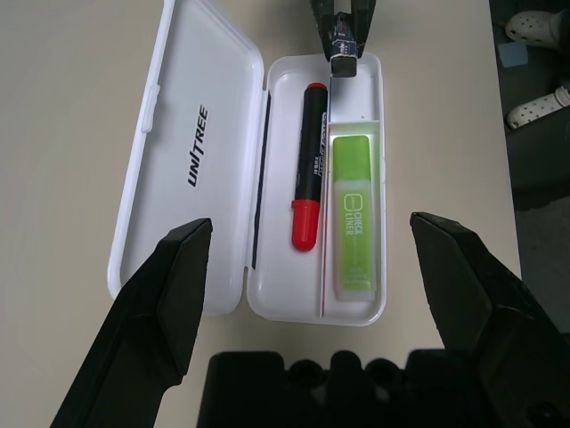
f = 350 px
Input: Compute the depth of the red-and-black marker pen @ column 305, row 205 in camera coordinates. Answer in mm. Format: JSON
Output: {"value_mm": 233}
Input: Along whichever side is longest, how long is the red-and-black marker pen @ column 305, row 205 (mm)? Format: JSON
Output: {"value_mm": 125}
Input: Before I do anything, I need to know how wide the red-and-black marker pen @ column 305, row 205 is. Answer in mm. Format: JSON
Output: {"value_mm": 18}
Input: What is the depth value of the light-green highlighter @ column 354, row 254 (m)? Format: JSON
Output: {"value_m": 0.222}
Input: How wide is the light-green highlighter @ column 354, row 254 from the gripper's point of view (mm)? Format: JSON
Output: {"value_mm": 25}
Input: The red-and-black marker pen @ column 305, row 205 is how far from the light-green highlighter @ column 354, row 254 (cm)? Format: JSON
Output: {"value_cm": 4.5}
